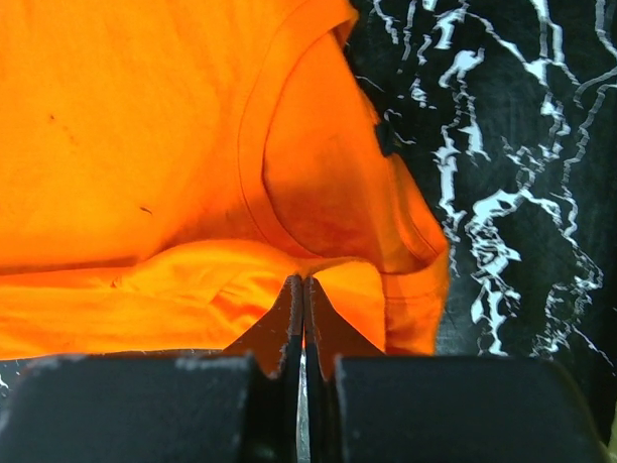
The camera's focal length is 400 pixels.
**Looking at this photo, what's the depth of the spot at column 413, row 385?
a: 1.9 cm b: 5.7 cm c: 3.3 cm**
c

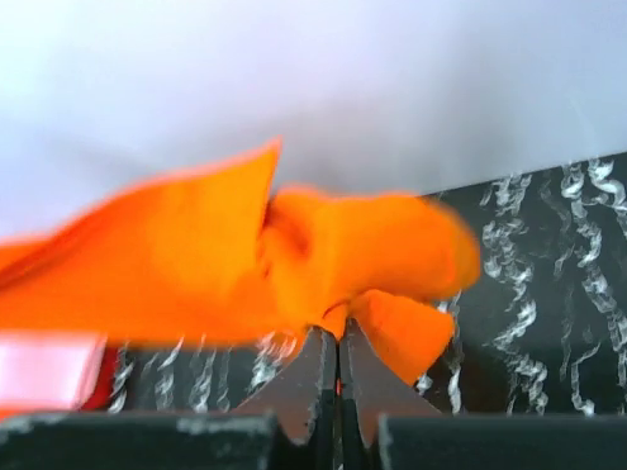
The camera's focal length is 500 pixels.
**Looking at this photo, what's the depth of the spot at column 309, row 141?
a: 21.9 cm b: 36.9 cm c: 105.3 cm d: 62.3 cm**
d

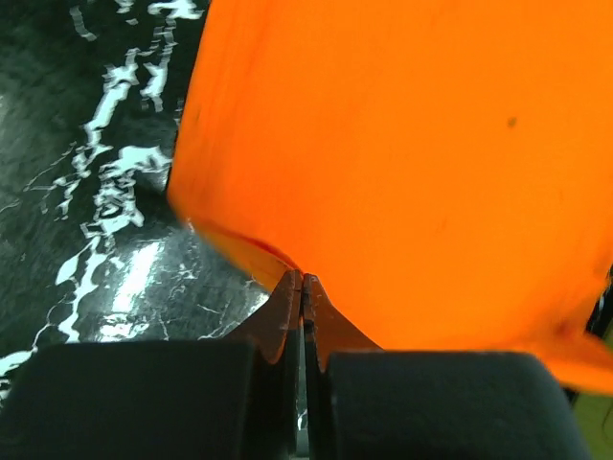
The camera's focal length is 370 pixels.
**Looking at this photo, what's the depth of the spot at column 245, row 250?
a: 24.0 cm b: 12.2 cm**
a

